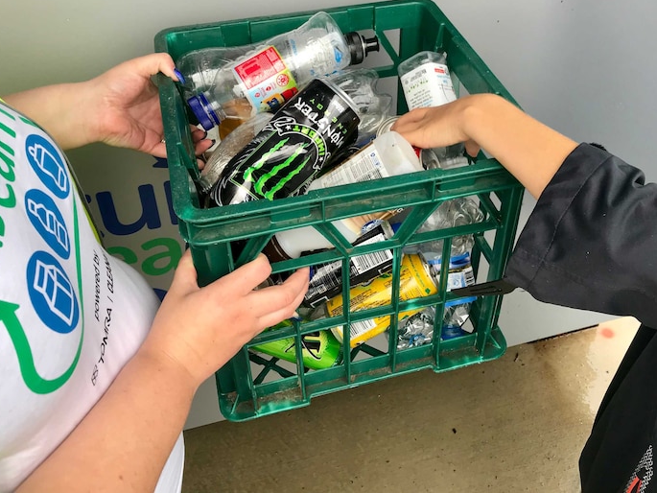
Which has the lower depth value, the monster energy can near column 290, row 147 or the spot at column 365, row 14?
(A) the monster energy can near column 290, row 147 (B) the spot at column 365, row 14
A
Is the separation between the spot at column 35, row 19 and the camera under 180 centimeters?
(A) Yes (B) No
A
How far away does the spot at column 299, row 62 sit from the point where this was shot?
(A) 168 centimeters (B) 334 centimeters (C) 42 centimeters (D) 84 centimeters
D
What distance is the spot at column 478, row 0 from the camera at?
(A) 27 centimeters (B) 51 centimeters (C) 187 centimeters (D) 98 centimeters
D
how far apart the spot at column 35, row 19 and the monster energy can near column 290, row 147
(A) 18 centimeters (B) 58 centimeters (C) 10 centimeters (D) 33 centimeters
D
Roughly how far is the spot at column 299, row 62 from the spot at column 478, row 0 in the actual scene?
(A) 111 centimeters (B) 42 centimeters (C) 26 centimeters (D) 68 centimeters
C
